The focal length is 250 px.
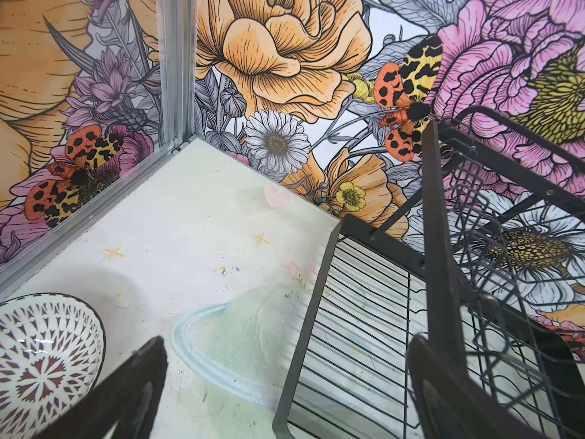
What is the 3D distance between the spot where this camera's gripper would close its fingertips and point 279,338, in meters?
0.25

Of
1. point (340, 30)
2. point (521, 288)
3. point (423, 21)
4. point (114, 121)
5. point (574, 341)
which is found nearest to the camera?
point (423, 21)

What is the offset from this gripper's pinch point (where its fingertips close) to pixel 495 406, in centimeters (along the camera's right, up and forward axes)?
(5.7, 0.2, -2.8)

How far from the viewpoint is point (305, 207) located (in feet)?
1.55

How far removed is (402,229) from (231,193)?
0.33 meters

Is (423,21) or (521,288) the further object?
(521,288)

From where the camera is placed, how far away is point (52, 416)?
0.697 feet

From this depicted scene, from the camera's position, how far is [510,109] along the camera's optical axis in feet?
0.99

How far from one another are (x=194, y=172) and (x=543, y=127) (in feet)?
1.62

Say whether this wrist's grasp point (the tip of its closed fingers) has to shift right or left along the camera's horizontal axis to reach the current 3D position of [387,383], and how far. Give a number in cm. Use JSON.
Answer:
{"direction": "right", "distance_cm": 13.1}

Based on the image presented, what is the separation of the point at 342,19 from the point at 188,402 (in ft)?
1.47

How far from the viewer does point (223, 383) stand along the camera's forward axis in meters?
0.28

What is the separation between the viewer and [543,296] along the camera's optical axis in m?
0.46

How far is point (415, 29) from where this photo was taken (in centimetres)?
28.4

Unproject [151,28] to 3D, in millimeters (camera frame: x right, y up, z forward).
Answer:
(-197, 249, 333)

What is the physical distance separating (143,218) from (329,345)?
311 millimetres

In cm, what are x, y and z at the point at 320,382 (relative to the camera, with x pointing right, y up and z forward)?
(3.5, -19.1, 31.7)

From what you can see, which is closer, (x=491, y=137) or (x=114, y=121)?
(x=491, y=137)

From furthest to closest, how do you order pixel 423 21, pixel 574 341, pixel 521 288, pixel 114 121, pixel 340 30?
pixel 574 341
pixel 521 288
pixel 114 121
pixel 340 30
pixel 423 21

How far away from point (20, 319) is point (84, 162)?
20.3 cm

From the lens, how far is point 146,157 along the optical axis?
0.46m

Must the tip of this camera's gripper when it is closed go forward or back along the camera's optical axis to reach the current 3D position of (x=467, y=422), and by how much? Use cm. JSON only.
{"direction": "back", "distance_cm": 2.5}

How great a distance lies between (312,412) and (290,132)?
1.241 feet

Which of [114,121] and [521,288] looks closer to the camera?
[114,121]

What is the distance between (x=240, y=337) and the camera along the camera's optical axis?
1.028ft

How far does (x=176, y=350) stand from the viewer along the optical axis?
283 millimetres

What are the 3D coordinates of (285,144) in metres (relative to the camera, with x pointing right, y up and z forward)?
(-0.013, 0.129, 0.448)
